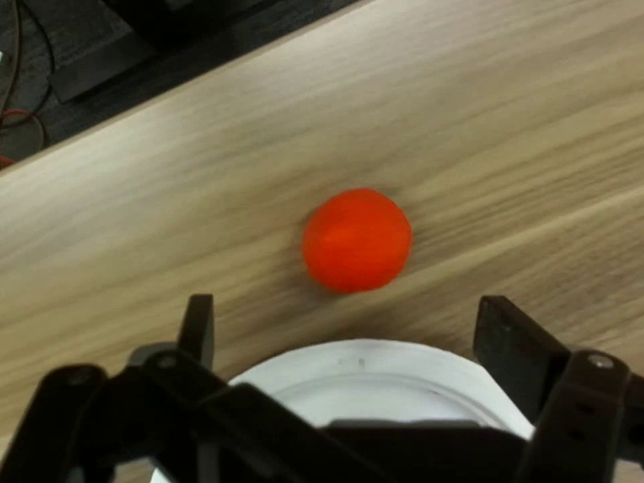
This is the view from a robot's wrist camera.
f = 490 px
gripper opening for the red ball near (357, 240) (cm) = 4.5
